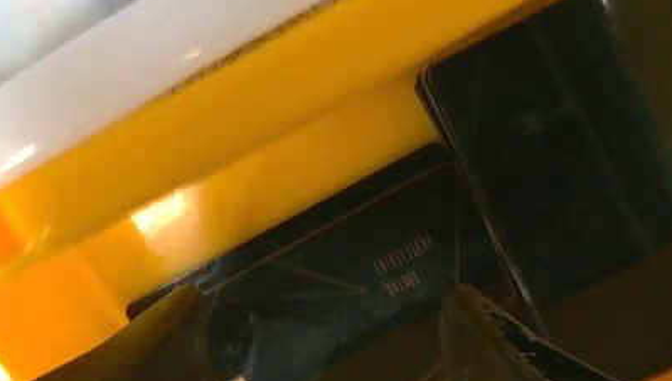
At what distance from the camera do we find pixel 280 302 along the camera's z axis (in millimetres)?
172

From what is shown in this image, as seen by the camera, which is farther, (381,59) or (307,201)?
(307,201)

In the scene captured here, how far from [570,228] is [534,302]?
0.061 ft

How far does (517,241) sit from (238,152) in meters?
0.086

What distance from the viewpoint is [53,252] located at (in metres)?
0.092

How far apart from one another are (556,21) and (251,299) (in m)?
0.091

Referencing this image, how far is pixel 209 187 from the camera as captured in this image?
167 millimetres

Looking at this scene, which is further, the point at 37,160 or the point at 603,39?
the point at 603,39

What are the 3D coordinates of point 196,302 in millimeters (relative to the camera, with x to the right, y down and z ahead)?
(-26, 21, 136)

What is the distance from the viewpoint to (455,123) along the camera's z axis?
0.486 ft

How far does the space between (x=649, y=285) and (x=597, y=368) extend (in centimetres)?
2.2

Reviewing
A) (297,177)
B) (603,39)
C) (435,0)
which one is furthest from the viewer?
(297,177)

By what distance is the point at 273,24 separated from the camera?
8.5cm

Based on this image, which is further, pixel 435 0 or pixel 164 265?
pixel 164 265

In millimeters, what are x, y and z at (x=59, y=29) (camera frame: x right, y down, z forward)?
(-62, -36, 162)

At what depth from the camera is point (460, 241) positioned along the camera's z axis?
0.166m

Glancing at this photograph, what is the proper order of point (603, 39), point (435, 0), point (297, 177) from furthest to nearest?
point (297, 177) > point (603, 39) > point (435, 0)

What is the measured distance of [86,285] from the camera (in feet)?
0.546

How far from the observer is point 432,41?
0.277 feet

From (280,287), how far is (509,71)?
0.071 m

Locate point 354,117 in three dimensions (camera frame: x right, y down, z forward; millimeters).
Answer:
(4, -16, 162)

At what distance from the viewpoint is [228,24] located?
85mm
